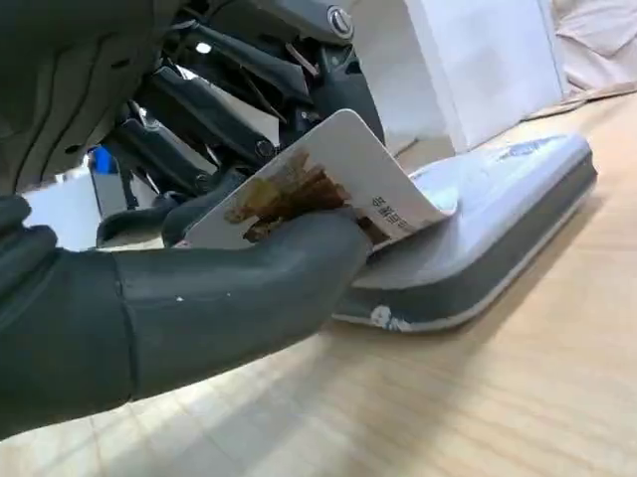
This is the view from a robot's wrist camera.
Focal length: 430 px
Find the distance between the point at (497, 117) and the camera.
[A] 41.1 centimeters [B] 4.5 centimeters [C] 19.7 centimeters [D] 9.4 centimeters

A

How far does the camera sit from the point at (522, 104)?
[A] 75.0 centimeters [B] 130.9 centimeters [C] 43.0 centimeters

C

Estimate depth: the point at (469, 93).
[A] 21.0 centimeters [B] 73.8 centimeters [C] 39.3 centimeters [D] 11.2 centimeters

C

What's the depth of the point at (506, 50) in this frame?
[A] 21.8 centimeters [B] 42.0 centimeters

B

